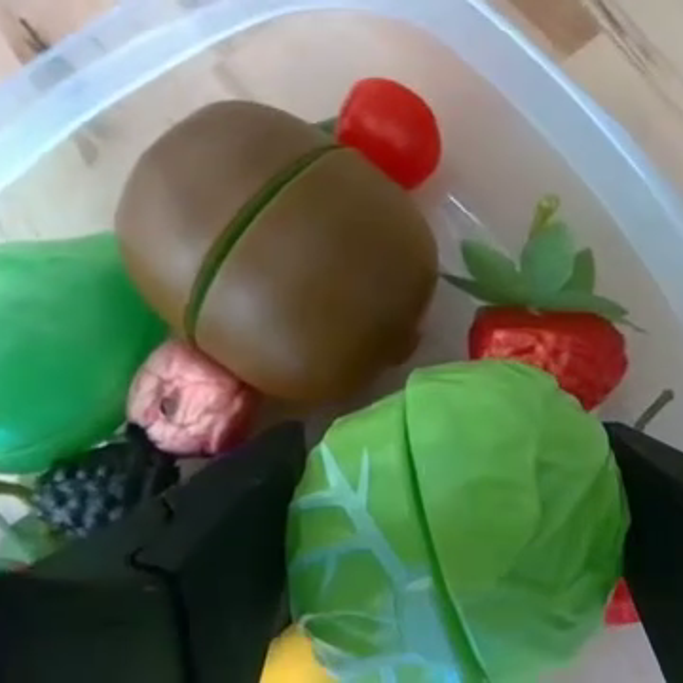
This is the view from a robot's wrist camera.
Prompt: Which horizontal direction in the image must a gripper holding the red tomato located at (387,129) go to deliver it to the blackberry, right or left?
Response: left

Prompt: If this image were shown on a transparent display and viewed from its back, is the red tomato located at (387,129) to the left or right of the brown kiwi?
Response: left

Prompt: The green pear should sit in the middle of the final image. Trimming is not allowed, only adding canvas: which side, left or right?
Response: left

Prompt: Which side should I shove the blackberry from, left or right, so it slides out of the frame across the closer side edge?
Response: right

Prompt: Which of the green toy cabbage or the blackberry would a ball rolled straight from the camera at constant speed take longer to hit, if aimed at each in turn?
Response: the blackberry

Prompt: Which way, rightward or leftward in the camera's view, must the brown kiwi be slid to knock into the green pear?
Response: leftward

